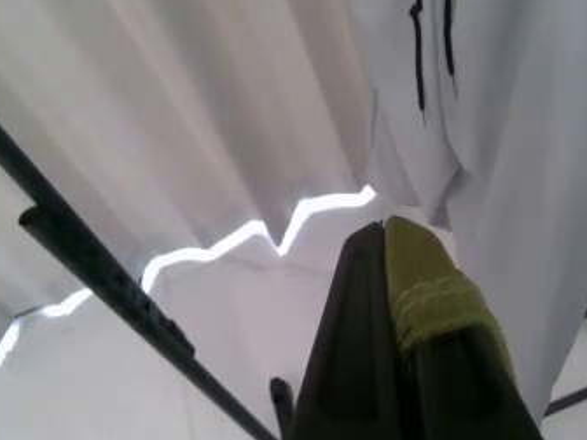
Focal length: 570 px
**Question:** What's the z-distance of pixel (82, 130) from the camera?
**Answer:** It's roughly 116.6 cm from the lens.

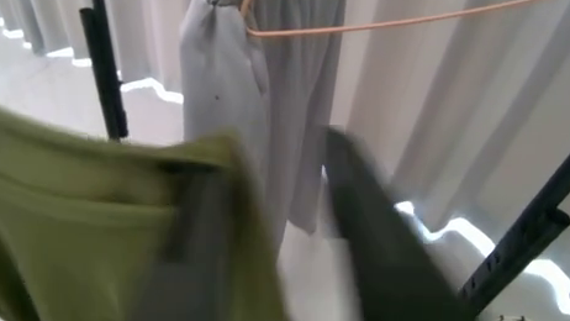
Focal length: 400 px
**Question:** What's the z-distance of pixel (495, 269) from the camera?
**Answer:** It's roughly 52.4 cm from the lens.

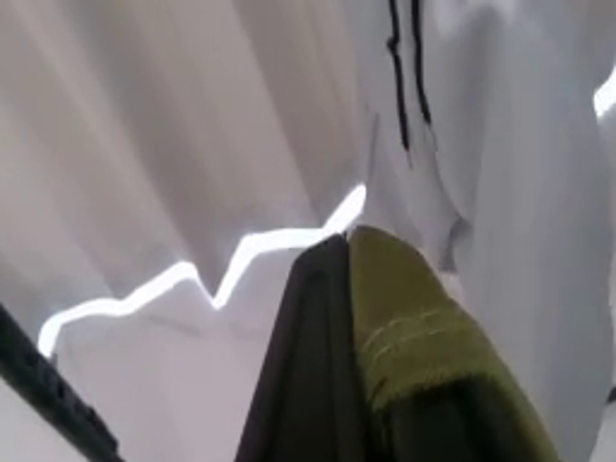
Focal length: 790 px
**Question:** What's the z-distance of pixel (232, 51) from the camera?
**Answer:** It's roughly 121.9 cm from the lens.

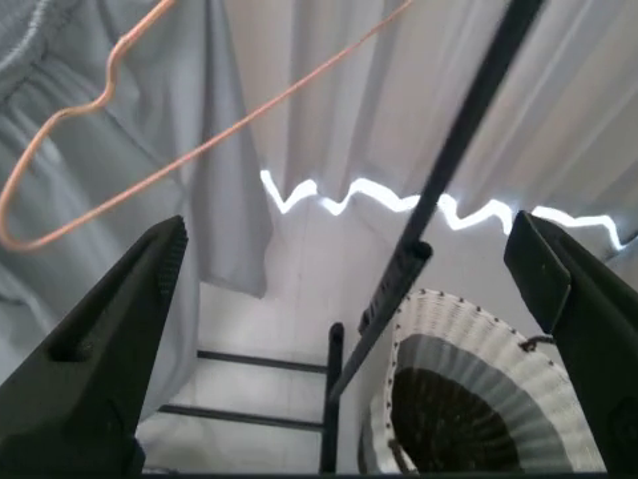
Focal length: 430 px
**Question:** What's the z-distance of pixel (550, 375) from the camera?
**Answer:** It's roughly 72.5 cm from the lens.

